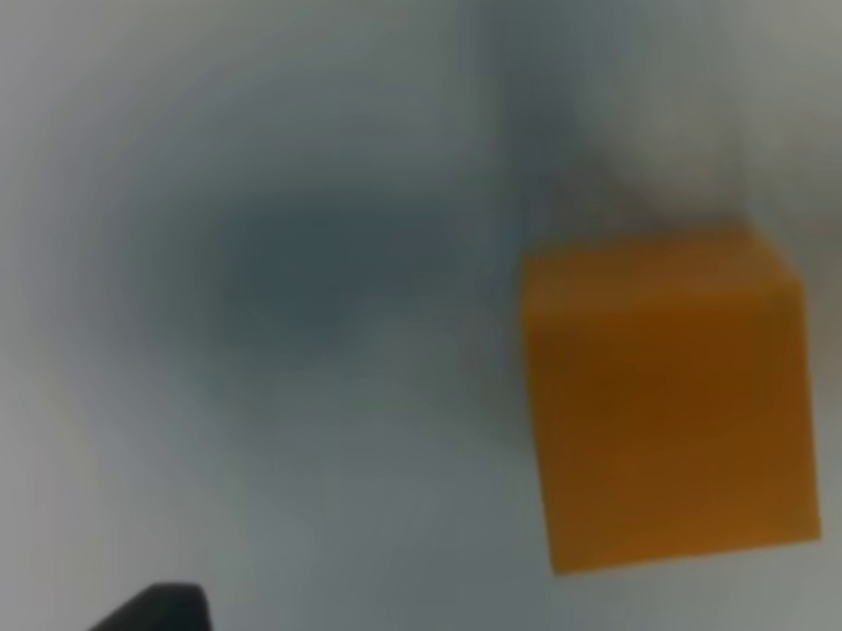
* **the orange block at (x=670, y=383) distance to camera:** 15.6 cm
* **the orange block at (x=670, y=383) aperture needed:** 3.9 cm
